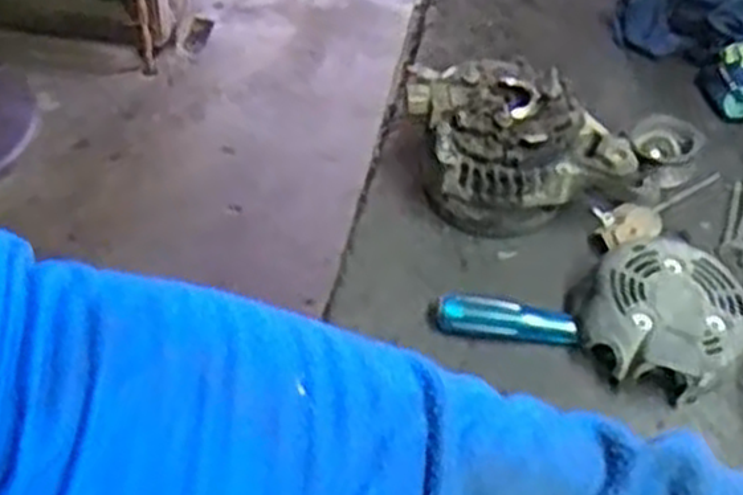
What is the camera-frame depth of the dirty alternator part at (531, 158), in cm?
77.2
